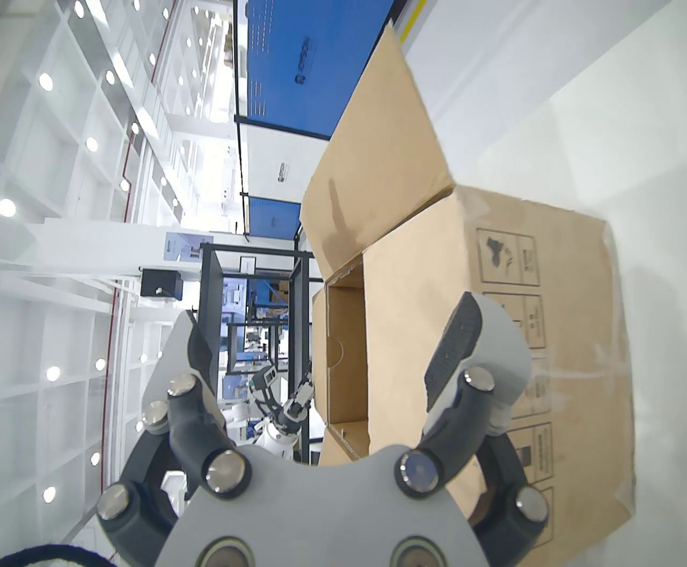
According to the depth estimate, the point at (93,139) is 369 cm from the camera.
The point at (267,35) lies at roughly 171 cm from the camera.
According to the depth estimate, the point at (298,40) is 177 cm from the camera.
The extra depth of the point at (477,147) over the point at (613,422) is 89 cm.
